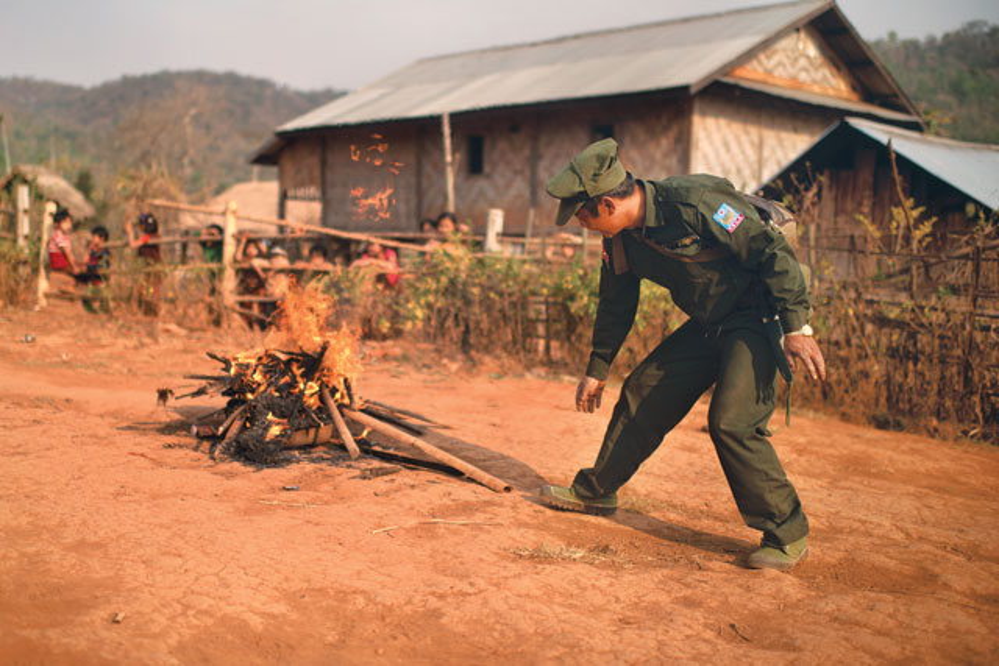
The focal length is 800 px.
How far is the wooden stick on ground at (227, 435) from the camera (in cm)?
478.9
